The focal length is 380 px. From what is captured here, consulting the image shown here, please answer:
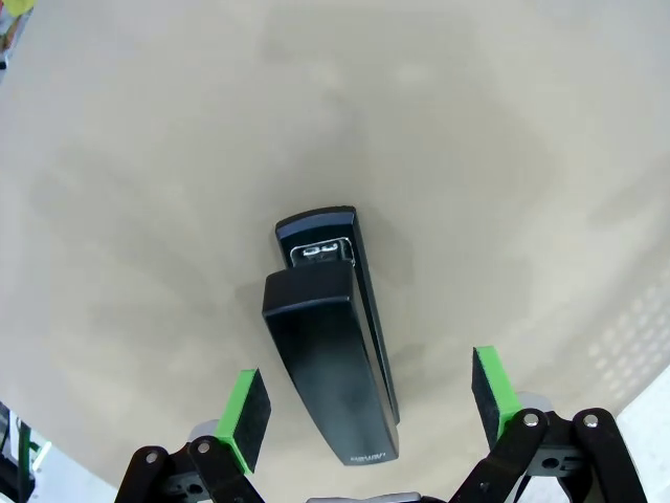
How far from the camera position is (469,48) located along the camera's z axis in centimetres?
12.4

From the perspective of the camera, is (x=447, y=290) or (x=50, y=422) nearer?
(x=447, y=290)

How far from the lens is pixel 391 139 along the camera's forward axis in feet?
0.46

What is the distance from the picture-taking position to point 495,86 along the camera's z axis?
0.13 m

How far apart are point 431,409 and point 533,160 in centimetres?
13.8

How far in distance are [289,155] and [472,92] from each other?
0.08 m

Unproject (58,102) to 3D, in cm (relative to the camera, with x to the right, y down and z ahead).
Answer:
(-13.0, -7.3, 13.4)

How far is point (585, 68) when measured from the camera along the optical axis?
121 mm

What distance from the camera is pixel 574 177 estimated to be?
0.14 meters

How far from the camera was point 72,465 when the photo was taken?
38.0cm

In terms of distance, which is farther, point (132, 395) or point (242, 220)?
point (132, 395)

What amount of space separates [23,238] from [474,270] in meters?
0.24

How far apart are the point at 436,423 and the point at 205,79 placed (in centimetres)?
20.8

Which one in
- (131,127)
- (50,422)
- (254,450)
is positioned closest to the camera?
(254,450)

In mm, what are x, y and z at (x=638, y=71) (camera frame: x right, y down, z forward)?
(137, -84, 118)

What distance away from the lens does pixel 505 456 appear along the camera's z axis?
0.07 m

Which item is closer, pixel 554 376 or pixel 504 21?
pixel 504 21

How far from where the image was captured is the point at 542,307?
16.7 cm

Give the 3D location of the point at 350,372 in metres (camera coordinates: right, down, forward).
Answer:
(0.005, 0.038, 0.121)

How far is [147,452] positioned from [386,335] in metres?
0.12

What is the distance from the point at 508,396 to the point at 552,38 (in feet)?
0.45

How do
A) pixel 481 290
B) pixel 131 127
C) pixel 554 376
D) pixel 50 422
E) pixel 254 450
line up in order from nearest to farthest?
pixel 254 450 < pixel 131 127 < pixel 481 290 < pixel 554 376 < pixel 50 422

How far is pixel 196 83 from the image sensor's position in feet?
0.43
